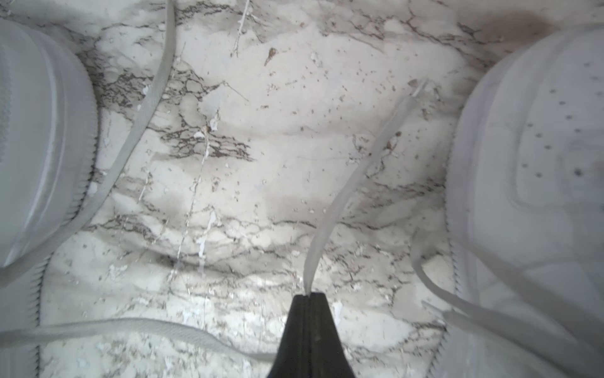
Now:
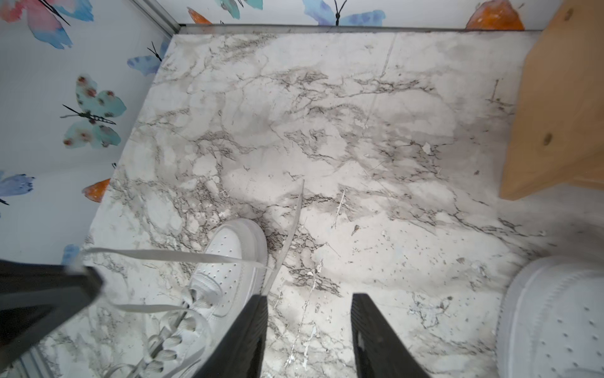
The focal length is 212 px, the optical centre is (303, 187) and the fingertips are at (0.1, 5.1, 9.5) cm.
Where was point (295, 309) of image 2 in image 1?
[178, 193]
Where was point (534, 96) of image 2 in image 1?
out of view
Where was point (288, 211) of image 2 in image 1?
[148, 35]
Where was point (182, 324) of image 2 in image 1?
out of view
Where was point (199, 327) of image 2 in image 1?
out of view
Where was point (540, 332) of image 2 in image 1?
[526, 116]
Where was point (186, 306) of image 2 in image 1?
out of view
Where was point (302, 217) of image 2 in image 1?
[178, 43]
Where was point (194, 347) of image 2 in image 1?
out of view
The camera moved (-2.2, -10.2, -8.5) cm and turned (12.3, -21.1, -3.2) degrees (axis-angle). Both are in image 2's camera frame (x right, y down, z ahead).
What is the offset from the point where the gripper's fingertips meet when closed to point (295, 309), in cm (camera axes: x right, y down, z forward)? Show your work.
Same point in image 1: (178, 193)
Lens distortion: small, but non-square pixels can throw off triangulation
Depth ≈ 26.0 cm
Right of the camera ≈ -0.9 cm
Down from the camera ≈ 13.9 cm
Offset = (right, down, depth) - fingertips = (-0.9, 13.9, 26.0) - (0.1, 5.1, 9.5) = (-1.0, 8.8, 16.5) cm
Between the fingers? no
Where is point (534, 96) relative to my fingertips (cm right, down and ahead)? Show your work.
Same point in image 1: out of view, so can't triangulate
Depth ≈ 18.7 cm
Right of the camera ≈ 20.5 cm
Down from the camera ≈ -7.6 cm
Offset = (right, down, depth) - fingertips = (20.5, -7.6, 18.7) - (0.1, 5.1, 9.5) = (20.4, -12.7, 9.2) cm
Between the fingers? no
